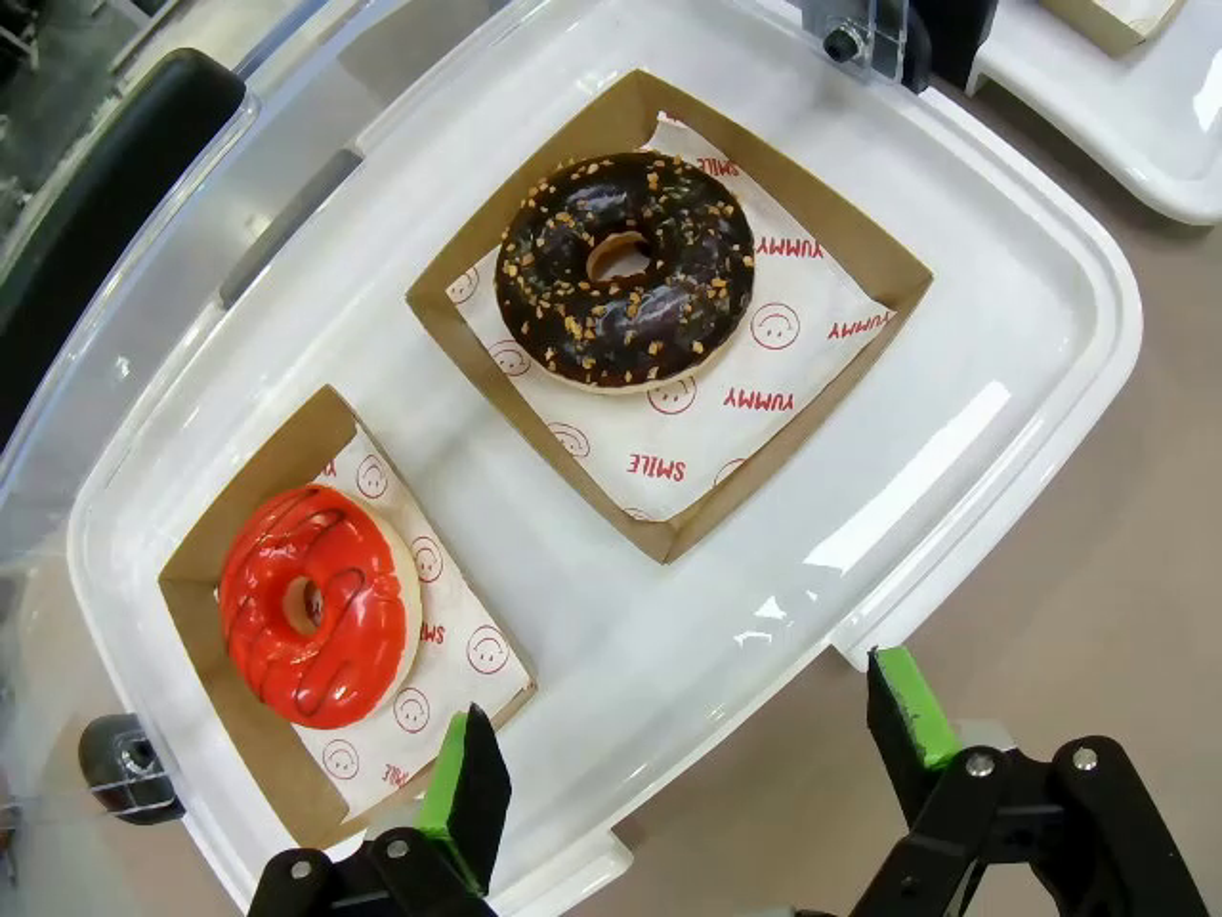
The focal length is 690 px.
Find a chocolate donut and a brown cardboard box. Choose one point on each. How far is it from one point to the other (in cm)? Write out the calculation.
Chocolate donut: at (631, 333), depth ≈ 22.2 cm
Brown cardboard box: at (617, 123), depth ≈ 24.7 cm
Offset across the image ≈ 9.0 cm
Depth offset = 24.7 - 22.2 = 2.5 cm
Distance = √(offset across the image² + depth offset²) = √(9.0² + 2.5²) = 9.3 cm
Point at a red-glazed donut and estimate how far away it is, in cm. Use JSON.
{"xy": [325, 679], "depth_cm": 23.4}
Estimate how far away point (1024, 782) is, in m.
0.09
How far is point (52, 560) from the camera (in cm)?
32.5
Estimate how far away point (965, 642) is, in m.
0.22
